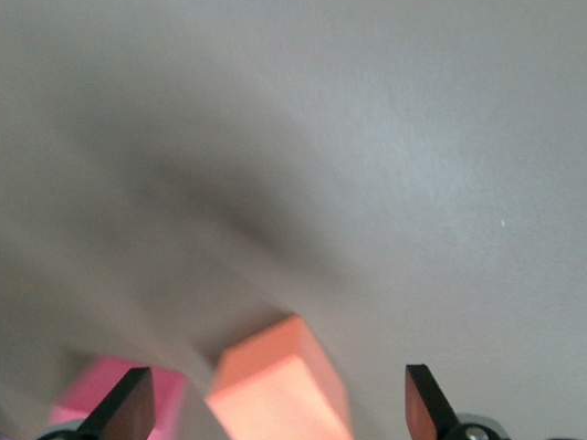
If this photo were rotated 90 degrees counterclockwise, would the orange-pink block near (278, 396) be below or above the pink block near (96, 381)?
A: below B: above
B
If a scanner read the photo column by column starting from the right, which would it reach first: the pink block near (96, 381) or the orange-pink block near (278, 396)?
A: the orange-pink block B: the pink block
A
